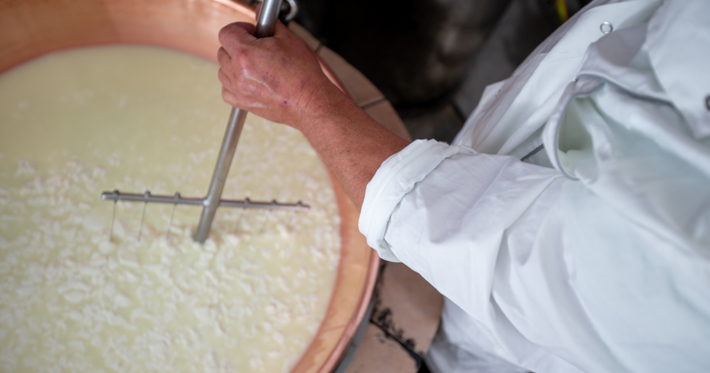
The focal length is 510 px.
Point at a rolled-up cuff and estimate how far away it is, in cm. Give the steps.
Location: (397, 187)
Edge pixels: (365, 235), (434, 140)
Size in the image = √((434 - 365)² + (235 - 140)²) = 117 px
Physical size ≈ 12.6 cm
Distance from the camera = focal length · physical size / size in the image = 510 · 12.6 / 117 = 54.9 cm
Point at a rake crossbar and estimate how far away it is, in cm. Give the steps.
Location: (202, 200)
Edge pixels: (100, 195), (309, 207)
Size in the image = √((309 - 100)² + (207 - 195)²) = 209 px
Physical size ≈ 31.7 cm
Distance from the camera = focal length · physical size / size in the image = 510 · 31.7 / 209 = 77.4 cm
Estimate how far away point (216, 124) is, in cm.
96.9
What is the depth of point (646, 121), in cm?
47.2
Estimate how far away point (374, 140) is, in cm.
61.8
